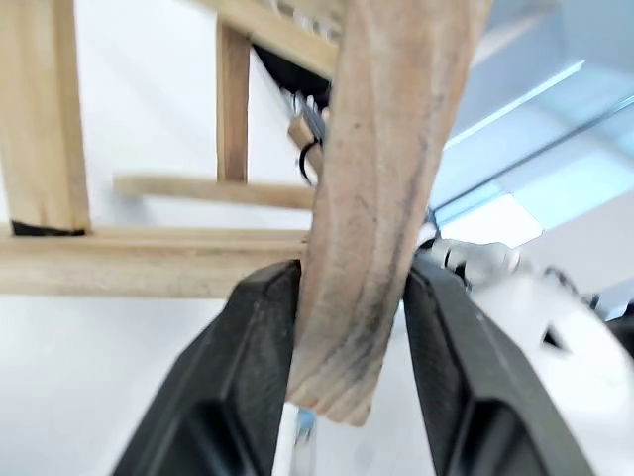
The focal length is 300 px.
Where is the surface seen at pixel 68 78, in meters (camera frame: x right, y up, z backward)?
(-0.085, 0.057, -0.097)

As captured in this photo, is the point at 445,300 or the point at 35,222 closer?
the point at 445,300

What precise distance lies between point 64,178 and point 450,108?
4.83 inches

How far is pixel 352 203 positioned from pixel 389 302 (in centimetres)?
3.0

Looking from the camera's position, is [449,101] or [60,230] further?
[60,230]

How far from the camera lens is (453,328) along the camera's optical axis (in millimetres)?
62

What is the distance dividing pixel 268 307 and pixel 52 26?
107 mm

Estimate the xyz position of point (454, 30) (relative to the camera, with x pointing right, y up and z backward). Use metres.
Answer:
(0.028, 0.050, -0.067)

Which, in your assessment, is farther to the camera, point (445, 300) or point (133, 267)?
point (133, 267)

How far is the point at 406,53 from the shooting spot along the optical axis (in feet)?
0.227

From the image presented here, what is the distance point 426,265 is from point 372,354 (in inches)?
1.28

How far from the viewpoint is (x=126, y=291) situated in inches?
4.37

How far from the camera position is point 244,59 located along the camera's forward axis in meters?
0.197

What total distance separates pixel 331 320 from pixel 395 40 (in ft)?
0.238

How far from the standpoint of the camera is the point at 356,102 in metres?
0.072

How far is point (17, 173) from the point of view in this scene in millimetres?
97

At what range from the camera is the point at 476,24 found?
0.067m

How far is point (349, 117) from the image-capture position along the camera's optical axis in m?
0.073

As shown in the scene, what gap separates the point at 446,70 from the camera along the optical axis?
7.0 cm

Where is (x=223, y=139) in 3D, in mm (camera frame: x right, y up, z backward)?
(-74, 80, -209)
